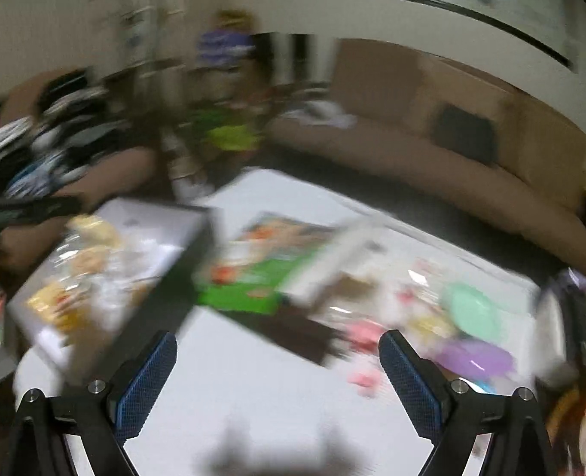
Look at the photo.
> Camera distance of the point at <383, 252> (mm)?
523 mm
> Is the point at <468, 85> farther from the camera than the point at <129, 113>? (yes/no)
yes
> Can you tell how far the point at <261, 425> is from the camera (mm)?
269 mm
> checking depth order, the point at <83, 353> or the point at <247, 149> nearer the camera?
the point at <83, 353>
> From where this photo was taken, how far away is the point at <257, 149> (mm)?
1420 mm
